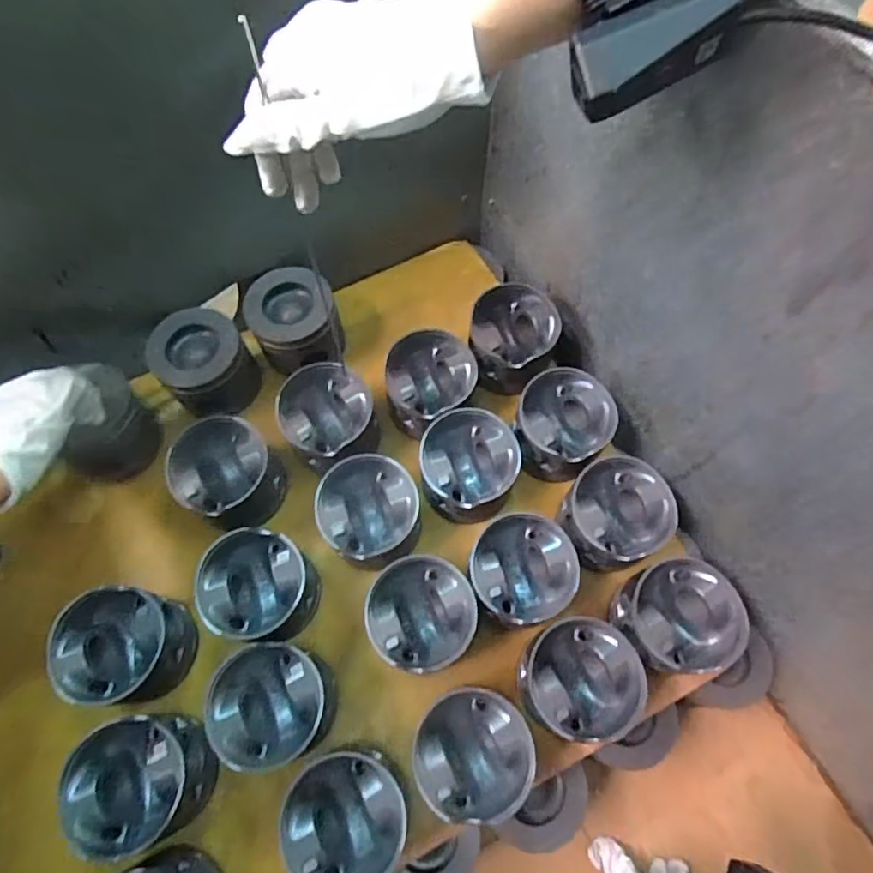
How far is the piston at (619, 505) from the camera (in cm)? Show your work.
Endpoints: (569, 535), (667, 483)
Actual span ≈ 10.1 cm
Apparent span = sqrt((667 - 569)^2 + (535 - 483)^2) = 111 px
Focal length ≈ 570 px
Distance from the camera = focal length * actual span / apparent span = 570 * 10.1 / 111 = 51.9 cm
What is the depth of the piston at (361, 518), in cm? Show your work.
Endpoints: (367, 453), (367, 569)
Actual span ≈ 10.5 cm
Apparent span = 569 - 453 = 116 px
Distance from the camera = focal length * actual span / apparent span = 570 * 10.5 / 116 = 51.6 cm
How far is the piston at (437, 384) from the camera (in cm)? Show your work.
Endpoints: (420, 330), (420, 437)
Actual span ≈ 10.7 cm
Apparent span = 437 - 330 = 107 px
Distance from the camera = focal length * actual span / apparent span = 570 * 10.7 / 107 = 57.0 cm
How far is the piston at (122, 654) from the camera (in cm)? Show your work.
Endpoints: (47, 644), (198, 644)
Actual span ≈ 12.7 cm
Apparent span = 198 - 47 = 151 px
Distance from the camera = focal length * actual span / apparent span = 570 * 12.7 / 151 = 47.9 cm
